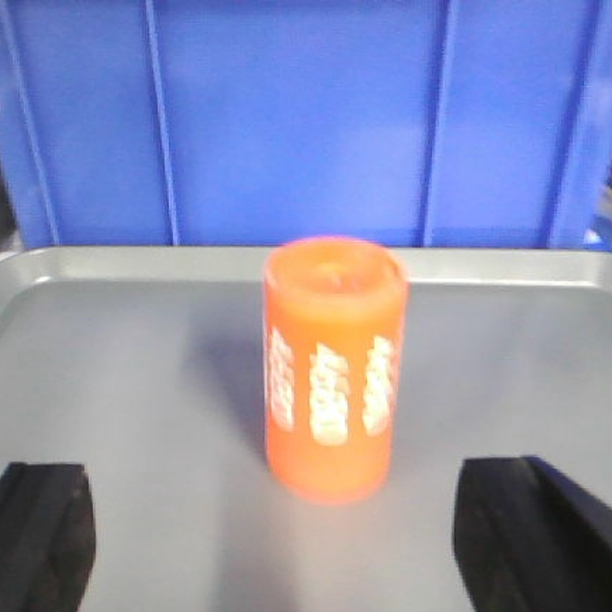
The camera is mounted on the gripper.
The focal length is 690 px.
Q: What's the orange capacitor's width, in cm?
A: 4.3 cm
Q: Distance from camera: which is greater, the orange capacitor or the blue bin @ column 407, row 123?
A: the blue bin
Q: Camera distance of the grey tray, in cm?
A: 32.7 cm
